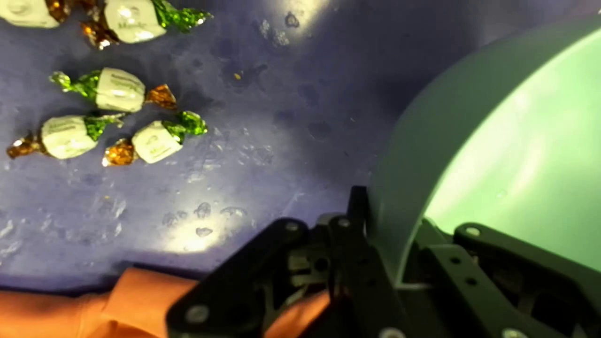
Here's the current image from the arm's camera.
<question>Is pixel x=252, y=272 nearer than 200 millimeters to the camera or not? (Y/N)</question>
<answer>Y</answer>
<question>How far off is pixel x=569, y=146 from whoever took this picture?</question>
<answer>189 millimeters</answer>
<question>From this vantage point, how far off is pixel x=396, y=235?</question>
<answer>113 millimeters</answer>
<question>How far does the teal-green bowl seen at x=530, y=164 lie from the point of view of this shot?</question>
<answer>201 millimeters</answer>
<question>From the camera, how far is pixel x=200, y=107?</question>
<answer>194 millimeters</answer>
